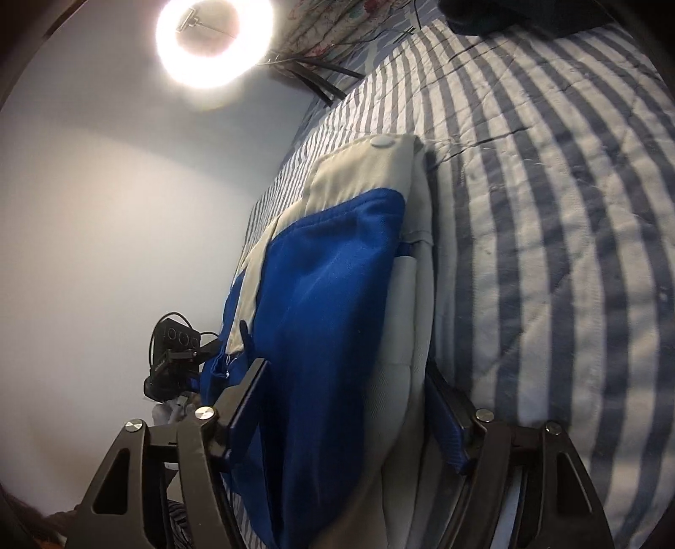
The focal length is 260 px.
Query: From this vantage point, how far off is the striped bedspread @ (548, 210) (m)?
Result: Its depth is about 0.076 meters.
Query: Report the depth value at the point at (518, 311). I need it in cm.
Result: Somewhere near 8.1 centimeters.
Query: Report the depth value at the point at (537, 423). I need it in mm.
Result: It's roughly 61 millimeters from the lens.
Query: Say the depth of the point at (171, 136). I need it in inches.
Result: It's 24.2 inches away.
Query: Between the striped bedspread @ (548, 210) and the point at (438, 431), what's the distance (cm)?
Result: Looks like 9.8 centimeters.
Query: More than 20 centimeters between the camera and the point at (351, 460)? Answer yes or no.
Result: No.
